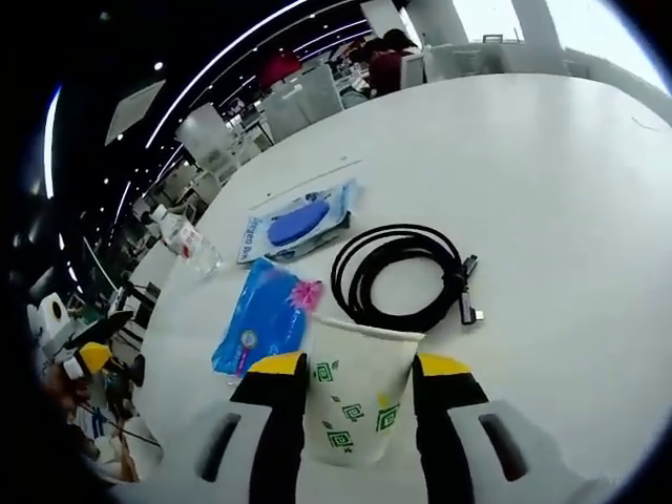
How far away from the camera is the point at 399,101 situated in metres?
0.61

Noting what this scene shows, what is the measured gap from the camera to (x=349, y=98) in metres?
1.68

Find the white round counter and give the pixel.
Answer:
(547,189)

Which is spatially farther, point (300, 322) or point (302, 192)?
point (302, 192)

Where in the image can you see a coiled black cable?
(405, 275)

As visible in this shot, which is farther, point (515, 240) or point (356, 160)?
point (356, 160)

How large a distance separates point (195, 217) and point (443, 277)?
453.9 centimetres

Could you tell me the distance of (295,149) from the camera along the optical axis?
68.8 cm

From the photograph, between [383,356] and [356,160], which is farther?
[356,160]

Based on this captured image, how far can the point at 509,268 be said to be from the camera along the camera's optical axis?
0.16 meters

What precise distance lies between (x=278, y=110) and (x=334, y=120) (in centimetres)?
43.8

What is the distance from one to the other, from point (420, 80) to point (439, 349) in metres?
1.68

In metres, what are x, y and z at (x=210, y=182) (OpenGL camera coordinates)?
(-2.638, 1.364, -3.233)

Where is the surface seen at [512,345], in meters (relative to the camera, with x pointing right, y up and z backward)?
(0.117, -0.066, -0.125)

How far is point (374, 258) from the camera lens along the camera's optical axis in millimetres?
224

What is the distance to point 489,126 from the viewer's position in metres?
0.31

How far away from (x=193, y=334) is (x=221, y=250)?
210 mm

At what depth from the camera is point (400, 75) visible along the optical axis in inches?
41.12

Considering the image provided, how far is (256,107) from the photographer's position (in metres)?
2.89
